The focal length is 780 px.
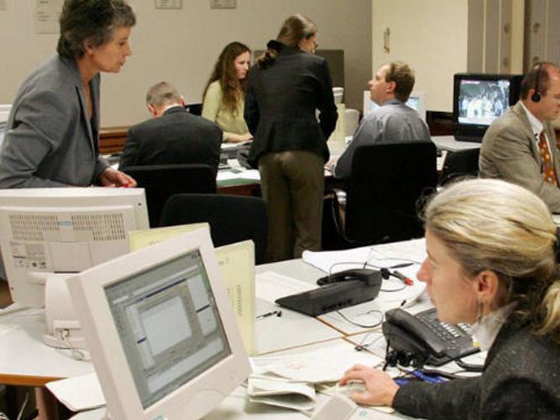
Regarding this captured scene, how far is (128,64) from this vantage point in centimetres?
675

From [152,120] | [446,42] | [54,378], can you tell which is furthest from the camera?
[446,42]

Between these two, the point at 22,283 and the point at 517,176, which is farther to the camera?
the point at 517,176

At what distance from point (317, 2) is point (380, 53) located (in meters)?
0.94

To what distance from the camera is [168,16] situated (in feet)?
22.5

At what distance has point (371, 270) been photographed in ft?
8.43

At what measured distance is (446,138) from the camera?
6.01m

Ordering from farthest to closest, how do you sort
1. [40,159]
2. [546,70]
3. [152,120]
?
[152,120]
[546,70]
[40,159]

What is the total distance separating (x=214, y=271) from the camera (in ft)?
5.54

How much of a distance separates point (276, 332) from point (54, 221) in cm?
69

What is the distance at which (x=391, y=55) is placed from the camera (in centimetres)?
671

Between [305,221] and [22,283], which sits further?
[305,221]

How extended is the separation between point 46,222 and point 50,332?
317 millimetres

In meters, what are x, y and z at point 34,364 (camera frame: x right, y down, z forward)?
(-0.65, 0.41, 2.08)

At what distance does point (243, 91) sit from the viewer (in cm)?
581

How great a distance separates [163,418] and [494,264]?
681 mm

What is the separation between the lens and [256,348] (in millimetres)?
2093

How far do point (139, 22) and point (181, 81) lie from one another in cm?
62

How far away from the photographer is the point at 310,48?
173 inches

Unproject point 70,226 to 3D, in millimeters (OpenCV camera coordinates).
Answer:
(-563, 43, 2103)

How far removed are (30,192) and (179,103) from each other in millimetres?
2130

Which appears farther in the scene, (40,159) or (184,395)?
(40,159)

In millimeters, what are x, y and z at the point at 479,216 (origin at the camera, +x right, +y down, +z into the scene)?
(355, 12, 1385)
